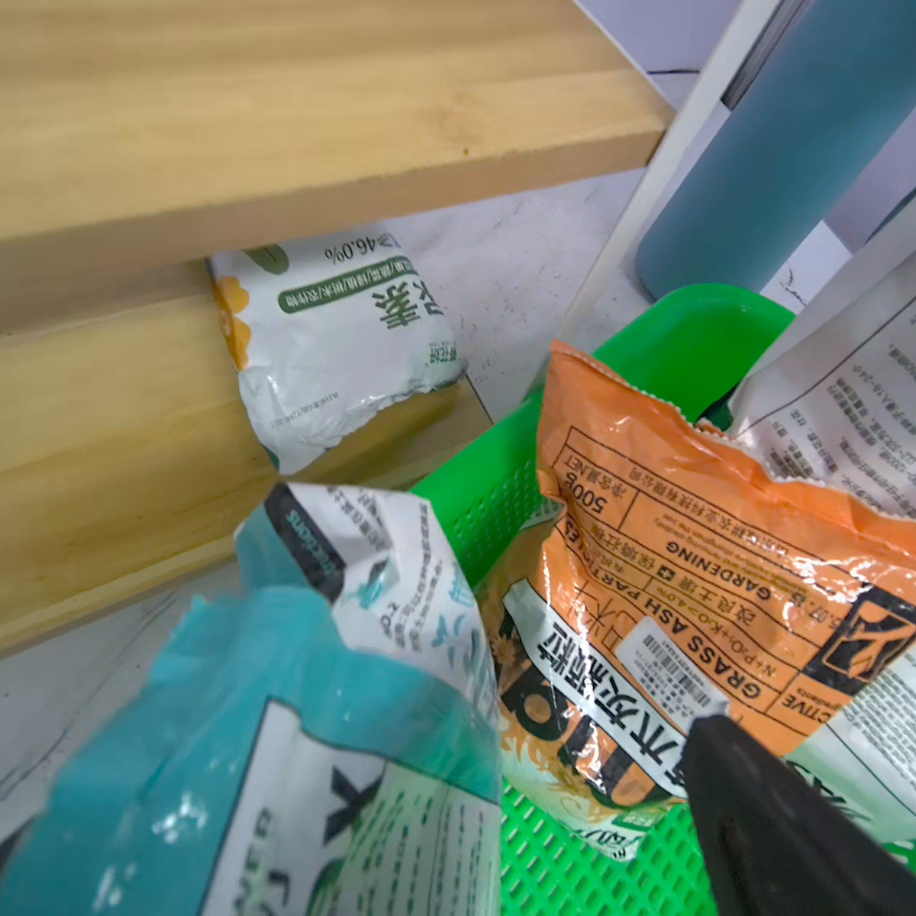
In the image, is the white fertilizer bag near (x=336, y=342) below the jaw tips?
no

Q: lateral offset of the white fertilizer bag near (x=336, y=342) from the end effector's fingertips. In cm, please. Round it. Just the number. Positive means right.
-6

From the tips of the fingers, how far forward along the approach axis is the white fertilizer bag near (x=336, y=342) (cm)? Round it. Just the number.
19

